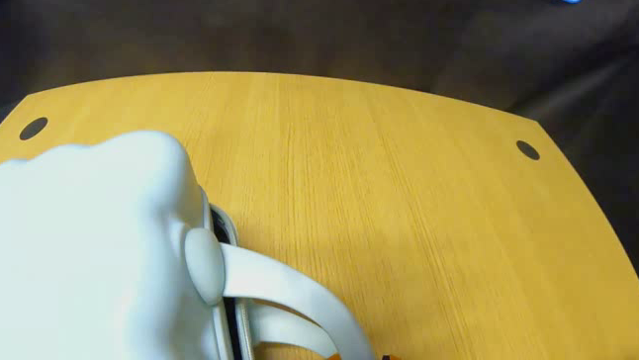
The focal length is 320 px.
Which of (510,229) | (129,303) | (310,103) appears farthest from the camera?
(310,103)

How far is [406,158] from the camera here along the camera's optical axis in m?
0.41

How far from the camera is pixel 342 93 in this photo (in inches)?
20.49

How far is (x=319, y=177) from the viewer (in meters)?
0.36

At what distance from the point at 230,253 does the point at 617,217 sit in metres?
1.05

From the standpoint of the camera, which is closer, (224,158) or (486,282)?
(486,282)

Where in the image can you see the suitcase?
[68,315]

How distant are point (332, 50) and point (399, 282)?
17.11 inches

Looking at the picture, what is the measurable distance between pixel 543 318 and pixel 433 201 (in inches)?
8.21

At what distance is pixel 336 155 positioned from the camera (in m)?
0.40

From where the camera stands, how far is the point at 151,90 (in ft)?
1.54

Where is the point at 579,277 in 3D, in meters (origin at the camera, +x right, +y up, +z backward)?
(0.348, -0.136, -0.301)

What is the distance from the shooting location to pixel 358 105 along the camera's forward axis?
0.50m

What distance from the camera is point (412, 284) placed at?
10.76 inches

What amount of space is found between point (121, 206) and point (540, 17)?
2.228ft

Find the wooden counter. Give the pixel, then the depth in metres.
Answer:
(414, 225), 0.328 metres

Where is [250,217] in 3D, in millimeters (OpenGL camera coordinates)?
(-69, -40, -309)

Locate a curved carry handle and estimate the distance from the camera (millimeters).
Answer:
(306, 295), 130 millimeters

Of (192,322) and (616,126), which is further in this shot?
(616,126)

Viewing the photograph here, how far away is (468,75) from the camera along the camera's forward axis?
55.4 cm
